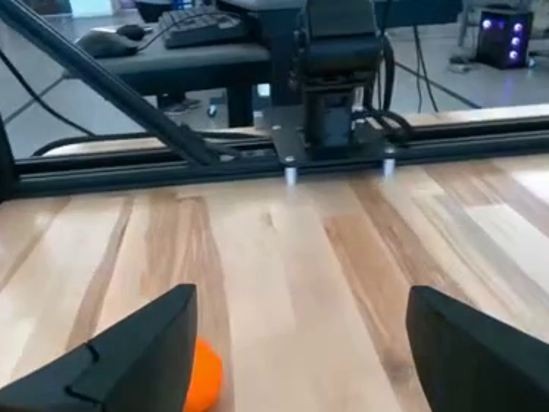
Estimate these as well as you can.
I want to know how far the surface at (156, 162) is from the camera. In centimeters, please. 53.5 centimeters.
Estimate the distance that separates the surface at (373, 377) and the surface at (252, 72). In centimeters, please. 67.6 centimeters.
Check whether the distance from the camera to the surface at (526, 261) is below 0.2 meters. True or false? False.
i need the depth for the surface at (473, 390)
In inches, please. 3.1 inches.
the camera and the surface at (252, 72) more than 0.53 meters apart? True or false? True.
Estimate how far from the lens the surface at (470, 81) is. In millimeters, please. 4089 millimeters.
